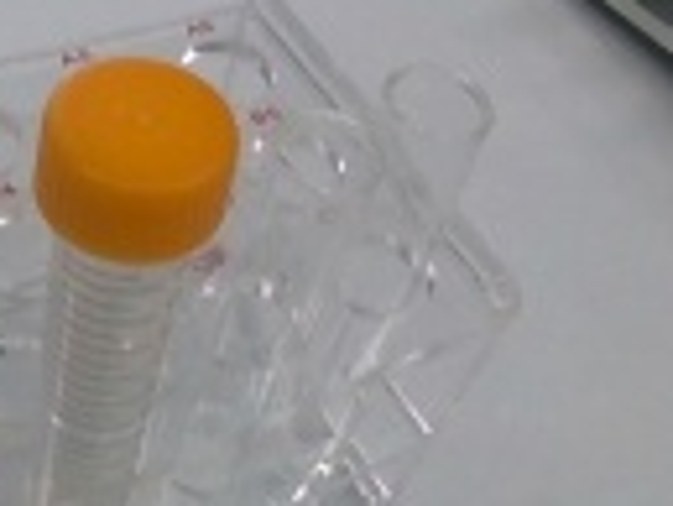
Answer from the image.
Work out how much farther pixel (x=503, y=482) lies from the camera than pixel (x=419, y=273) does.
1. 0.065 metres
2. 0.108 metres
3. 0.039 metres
1
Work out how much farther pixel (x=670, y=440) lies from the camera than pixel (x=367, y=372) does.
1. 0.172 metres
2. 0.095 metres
2
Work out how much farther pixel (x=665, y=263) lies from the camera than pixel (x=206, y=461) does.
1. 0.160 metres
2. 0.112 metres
2
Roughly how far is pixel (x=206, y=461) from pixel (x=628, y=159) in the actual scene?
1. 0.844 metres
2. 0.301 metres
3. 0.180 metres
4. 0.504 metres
3
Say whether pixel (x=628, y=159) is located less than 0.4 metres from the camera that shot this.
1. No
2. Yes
2
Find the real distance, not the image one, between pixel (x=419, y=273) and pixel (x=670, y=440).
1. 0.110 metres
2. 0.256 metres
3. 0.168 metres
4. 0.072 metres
1
